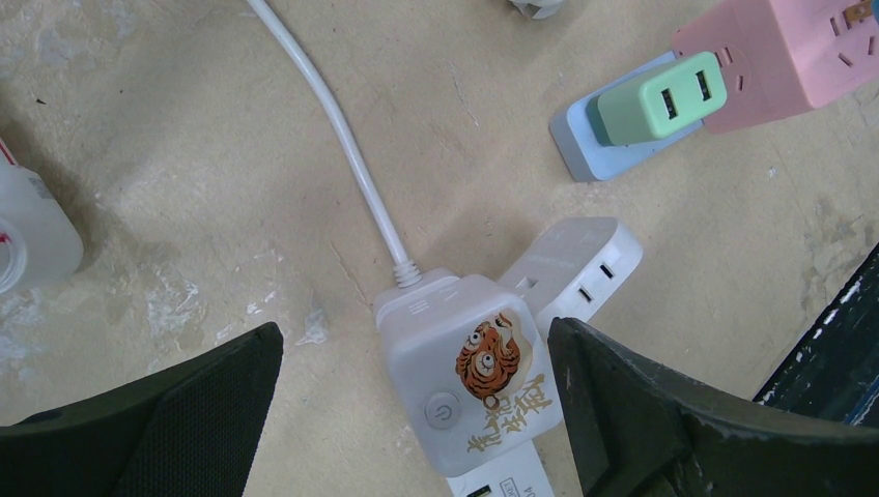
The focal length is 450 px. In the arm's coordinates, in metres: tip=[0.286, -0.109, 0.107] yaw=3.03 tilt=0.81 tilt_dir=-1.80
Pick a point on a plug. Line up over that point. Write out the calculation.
Plug: pixel (462, 344)
Where the gripper would land: (417, 313)
Offset right in the picture ~ 0.015 m
Offset up in the picture ~ -0.008 m
Picture right, in the arm's axes = (cos(yaw), sin(yaw)) = (cos(3.03), sin(3.03)) = (-0.994, 0.111)
Picture up, in the arm's axes = (-sin(yaw), cos(yaw)) = (-0.111, -0.994)
Move = offset right * picture right + offset up * picture up = 0.015 * (-0.994, 0.111) + (-0.008) * (-0.111, -0.994) = (-0.014, 0.010) m
New position = tip + move = (0.286, -0.109) + (-0.014, 0.010) = (0.272, -0.099) m
Distance to move = sqrt((-0.014)**2 + 0.010**2) = 0.017 m
Lined up already (within 0.02 m)? 0.017 < 0.02, so yes
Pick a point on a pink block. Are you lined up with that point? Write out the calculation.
Pink block: pixel (797, 57)
Where the gripper would land: (417, 313)
Offset right in the picture ~ 0.153 m
Offset up in the picture ~ 0.105 m
Picture right, in the arm's axes = (cos(yaw), sin(yaw)) = (cos(3.03), sin(3.03)) = (-0.994, 0.111)
Picture up, in the arm's axes = (-sin(yaw), cos(yaw)) = (-0.111, -0.994)
Move = offset right * picture right + offset up * picture up = 0.153 * (-0.994, 0.111) + 0.105 * (-0.111, -0.994) = (-0.164, -0.087) m
New position = tip + move = (0.286, -0.109) + (-0.164, -0.087) = (0.122, -0.196) m
Distance to move = sqrt((-0.164)**2 + (-0.087)**2) = 0.186 m
Lined up (within 0.02 m)? 0.186 >= 0.02, so no
